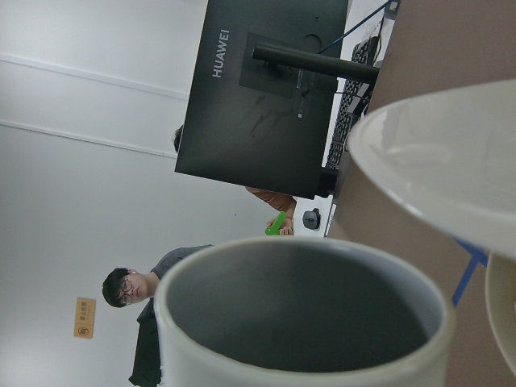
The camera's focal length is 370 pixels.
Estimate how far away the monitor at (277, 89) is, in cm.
81.6
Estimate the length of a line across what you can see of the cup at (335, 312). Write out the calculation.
Real span ≈ 8.6 cm
Endpoints: (156, 312), (453, 312)
Span in pixels = 453 − 156 = 297 px
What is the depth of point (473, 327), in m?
0.358
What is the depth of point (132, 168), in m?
2.657
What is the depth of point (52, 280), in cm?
286.9
